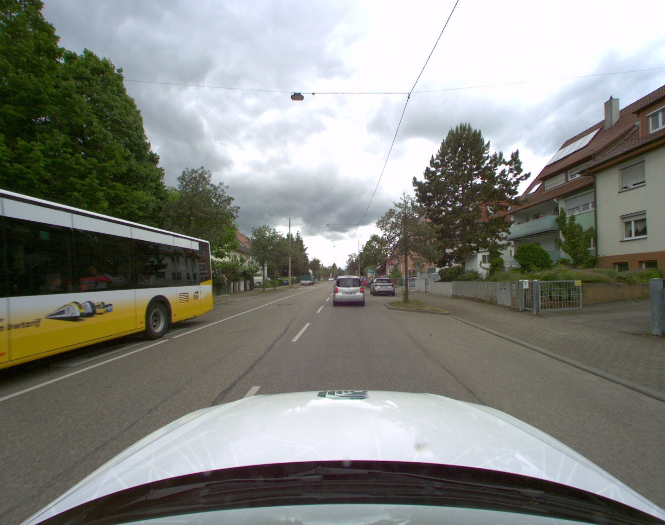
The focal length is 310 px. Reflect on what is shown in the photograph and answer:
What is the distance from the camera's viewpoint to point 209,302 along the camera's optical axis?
35.4ft

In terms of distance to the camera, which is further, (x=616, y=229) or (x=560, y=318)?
(x=616, y=229)

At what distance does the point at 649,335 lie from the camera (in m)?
6.74

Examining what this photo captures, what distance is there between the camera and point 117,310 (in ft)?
21.4

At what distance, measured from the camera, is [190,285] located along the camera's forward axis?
9.52 meters

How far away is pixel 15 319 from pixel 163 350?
8.60ft

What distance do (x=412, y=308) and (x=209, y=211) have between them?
10.7 m

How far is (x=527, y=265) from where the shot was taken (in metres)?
19.3

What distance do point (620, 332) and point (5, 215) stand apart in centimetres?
1223

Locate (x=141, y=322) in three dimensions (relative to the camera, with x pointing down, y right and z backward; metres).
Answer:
(1.40, -4.48, -7.26)

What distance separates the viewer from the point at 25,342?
15.3 ft

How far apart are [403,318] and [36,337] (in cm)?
983

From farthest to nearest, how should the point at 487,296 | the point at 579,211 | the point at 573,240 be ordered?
the point at 579,211
the point at 573,240
the point at 487,296

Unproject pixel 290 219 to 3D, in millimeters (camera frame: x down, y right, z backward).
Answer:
(-6350, -6386, -46989)

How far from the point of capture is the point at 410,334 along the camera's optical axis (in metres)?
8.02

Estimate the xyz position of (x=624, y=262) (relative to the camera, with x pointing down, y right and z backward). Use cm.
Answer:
(-1, 1730, -1787)

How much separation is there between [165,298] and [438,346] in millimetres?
7027

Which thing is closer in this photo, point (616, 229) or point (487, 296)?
point (487, 296)

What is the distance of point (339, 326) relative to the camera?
9479 millimetres

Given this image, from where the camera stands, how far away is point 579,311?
11.0 meters

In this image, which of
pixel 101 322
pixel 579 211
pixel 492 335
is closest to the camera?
pixel 101 322

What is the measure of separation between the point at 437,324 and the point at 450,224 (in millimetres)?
13339

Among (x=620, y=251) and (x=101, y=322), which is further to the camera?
(x=620, y=251)
